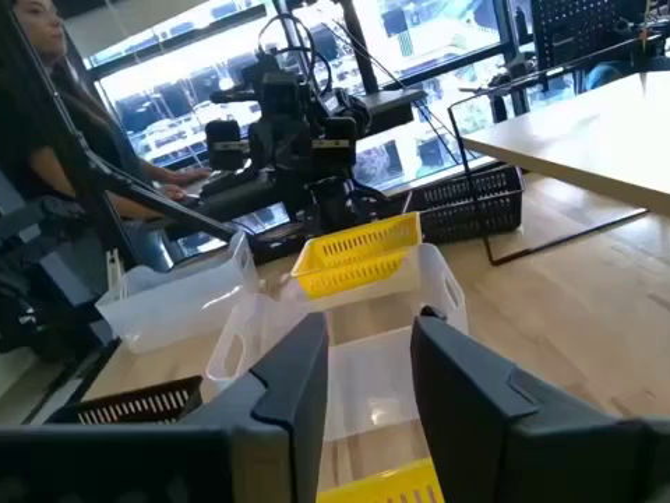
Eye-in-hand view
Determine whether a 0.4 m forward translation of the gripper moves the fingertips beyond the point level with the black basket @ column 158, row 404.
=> yes
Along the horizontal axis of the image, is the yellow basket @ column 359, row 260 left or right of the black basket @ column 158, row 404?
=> right
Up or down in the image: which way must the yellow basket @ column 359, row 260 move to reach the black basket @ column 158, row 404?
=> down
